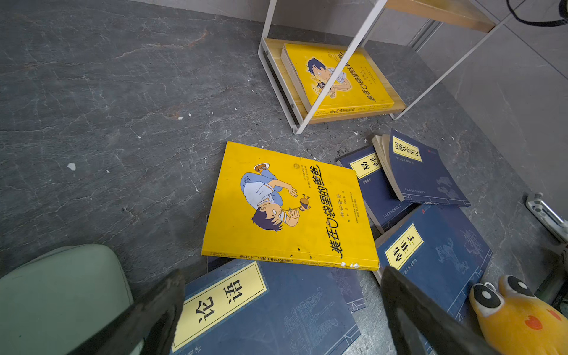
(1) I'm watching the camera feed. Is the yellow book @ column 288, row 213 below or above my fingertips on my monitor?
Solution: above
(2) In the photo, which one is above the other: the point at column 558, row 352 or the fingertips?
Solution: the fingertips
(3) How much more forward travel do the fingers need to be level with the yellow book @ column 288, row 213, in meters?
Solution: 0.140 m
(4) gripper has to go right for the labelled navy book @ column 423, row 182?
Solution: yes
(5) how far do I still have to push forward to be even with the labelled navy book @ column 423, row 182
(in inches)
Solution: 9.9 in
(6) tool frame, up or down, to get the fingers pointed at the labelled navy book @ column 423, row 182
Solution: down
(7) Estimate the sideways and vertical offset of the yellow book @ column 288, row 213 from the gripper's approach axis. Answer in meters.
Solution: 0.009 m right / 0.073 m down
